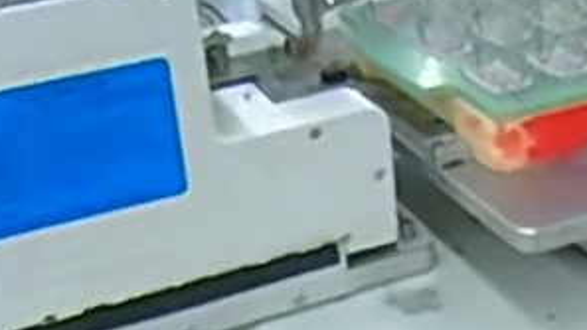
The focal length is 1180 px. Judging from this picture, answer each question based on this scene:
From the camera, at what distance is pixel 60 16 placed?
439 millimetres

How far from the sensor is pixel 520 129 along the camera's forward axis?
0.491m

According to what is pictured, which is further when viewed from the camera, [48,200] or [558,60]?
[558,60]

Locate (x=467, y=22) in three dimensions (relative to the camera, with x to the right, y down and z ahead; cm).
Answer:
(8.6, -7.1, 58.0)

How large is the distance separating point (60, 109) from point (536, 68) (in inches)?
8.23

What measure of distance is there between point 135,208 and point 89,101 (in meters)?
0.049

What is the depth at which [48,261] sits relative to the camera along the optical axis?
0.472 meters

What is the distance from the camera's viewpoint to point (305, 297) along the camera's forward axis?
513 mm

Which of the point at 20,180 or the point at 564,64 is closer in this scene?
the point at 20,180

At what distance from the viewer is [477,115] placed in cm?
50.2

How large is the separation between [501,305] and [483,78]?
0.099 m

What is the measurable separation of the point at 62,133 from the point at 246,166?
0.252 ft

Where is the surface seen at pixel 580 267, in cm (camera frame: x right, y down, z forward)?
(12.8, 4.6, 52.1)

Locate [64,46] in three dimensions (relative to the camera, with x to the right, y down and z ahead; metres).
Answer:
(-0.085, -0.044, 0.444)

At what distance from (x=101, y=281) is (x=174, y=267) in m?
0.030

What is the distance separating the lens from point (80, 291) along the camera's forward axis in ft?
1.580

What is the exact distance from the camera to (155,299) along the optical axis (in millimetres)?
495

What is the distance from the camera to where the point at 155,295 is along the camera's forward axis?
494mm

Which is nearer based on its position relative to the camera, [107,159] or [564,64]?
[107,159]

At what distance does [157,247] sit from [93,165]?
0.046 metres

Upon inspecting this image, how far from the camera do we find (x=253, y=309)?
509 mm
